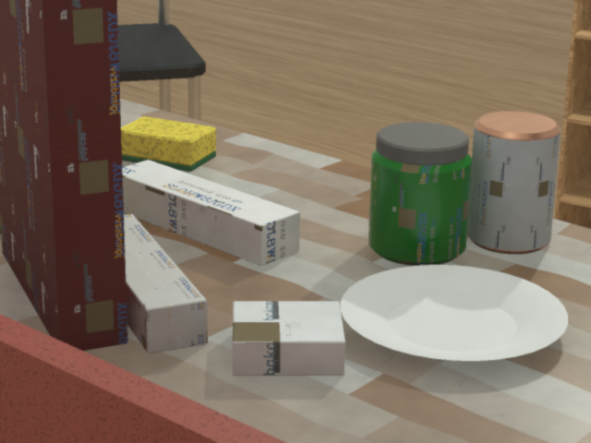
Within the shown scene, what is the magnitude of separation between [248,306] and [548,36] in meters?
4.421

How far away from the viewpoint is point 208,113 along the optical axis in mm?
4211

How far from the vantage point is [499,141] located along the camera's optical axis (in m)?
1.149

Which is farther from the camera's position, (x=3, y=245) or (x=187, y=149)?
(x=187, y=149)

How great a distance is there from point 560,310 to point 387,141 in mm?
206

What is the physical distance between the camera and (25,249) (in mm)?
1067

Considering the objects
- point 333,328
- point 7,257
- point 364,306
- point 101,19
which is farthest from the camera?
point 7,257

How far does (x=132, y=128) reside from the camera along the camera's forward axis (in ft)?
4.590

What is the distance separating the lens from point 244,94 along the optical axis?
442.0 centimetres

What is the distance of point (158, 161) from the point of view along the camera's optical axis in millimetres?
1386

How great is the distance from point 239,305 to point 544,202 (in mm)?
312

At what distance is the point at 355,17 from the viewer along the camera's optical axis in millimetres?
5490

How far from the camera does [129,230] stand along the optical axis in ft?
3.695

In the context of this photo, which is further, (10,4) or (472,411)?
(10,4)

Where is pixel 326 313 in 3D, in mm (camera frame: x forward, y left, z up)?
(1002, -23, -68)

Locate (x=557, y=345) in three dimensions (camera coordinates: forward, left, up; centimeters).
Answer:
(102.0, -19.6, -9.3)

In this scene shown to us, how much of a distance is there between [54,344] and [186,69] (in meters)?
2.311
